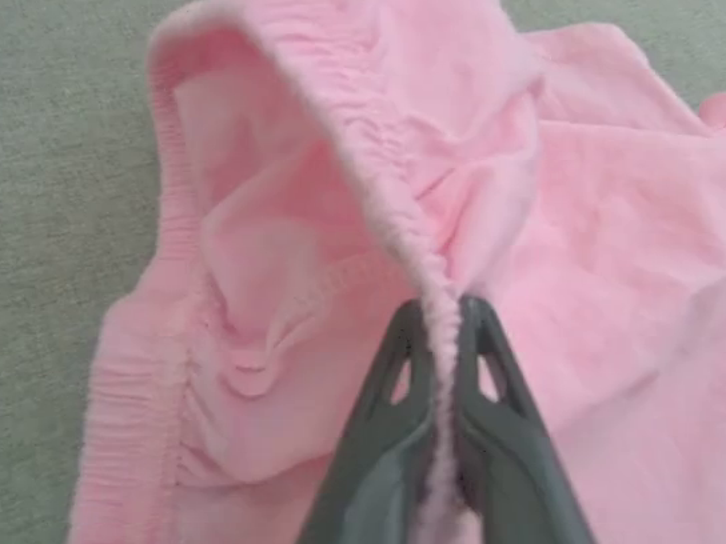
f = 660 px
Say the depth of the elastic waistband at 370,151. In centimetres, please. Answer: 12 centimetres.
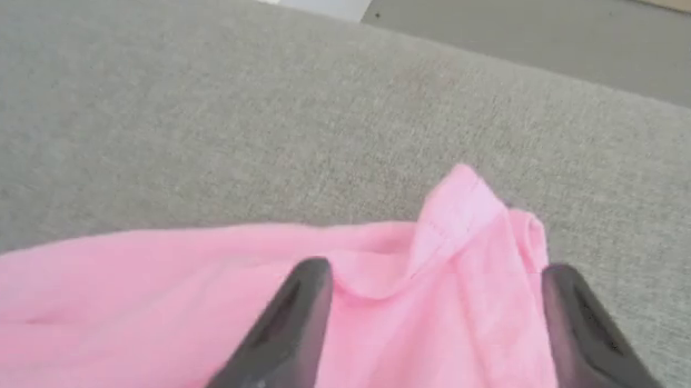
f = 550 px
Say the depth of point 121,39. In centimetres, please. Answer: 23 centimetres.
